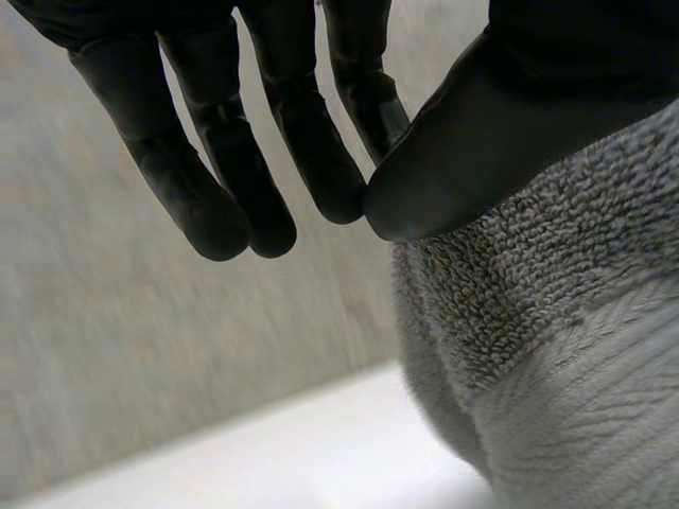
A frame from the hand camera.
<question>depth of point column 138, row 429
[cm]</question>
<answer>About 60.6 cm.</answer>
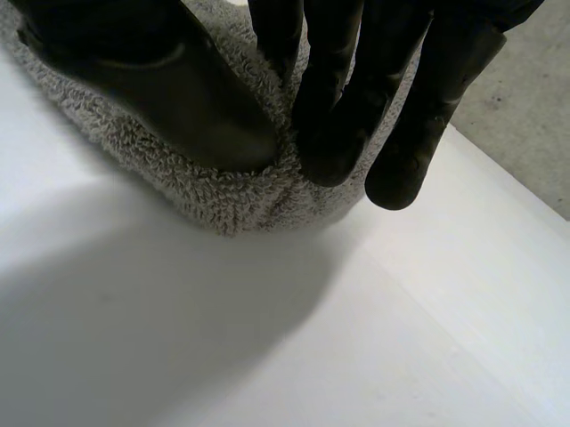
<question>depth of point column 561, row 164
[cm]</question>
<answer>About 56.4 cm.</answer>
